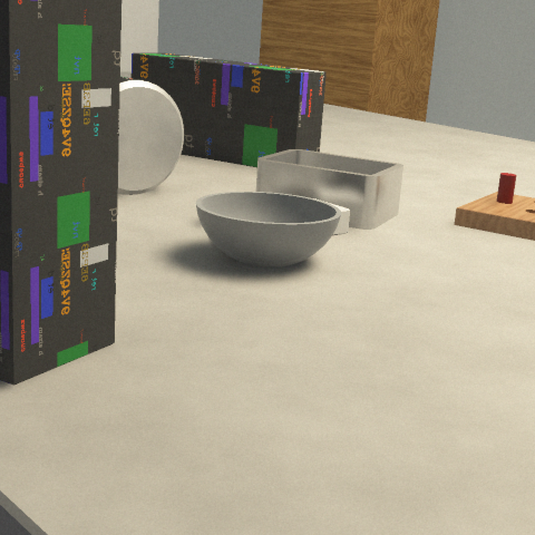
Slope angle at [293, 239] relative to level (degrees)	69°
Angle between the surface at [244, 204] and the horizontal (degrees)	72°
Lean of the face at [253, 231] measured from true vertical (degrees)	15°
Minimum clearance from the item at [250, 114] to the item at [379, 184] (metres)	0.100 m
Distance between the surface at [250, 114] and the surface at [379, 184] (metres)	0.240 m
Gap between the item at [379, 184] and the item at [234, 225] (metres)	0.069 m
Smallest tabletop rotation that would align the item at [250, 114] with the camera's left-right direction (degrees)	30°
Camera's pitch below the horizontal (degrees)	16°
